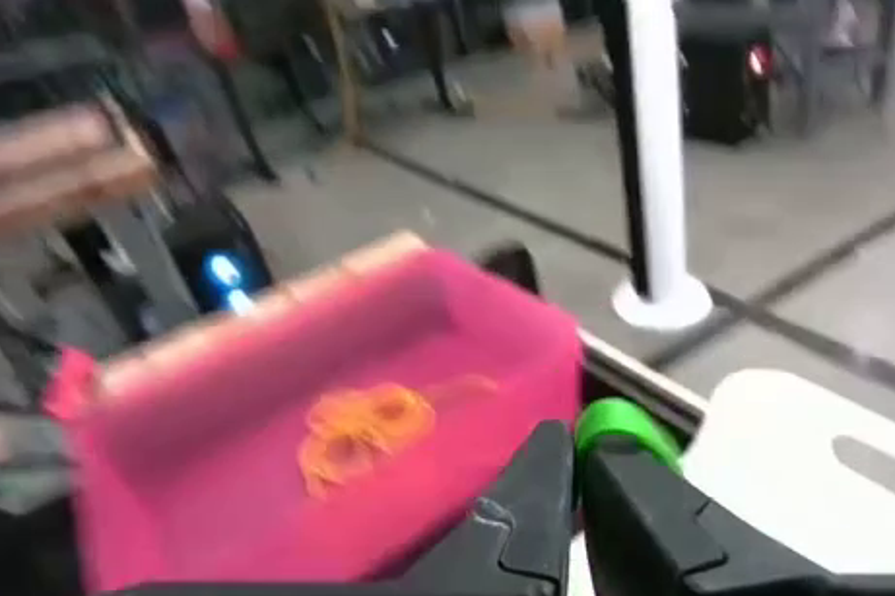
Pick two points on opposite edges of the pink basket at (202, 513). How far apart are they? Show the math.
True span: about 25.3 cm
Edge pixels: (82, 548), (577, 337)
Span in pixels = sqrt((577 - 82)^2 + (548 - 337)^2) = 538 px
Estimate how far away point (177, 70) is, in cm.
326.2
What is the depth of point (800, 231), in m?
2.242
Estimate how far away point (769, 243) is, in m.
2.219
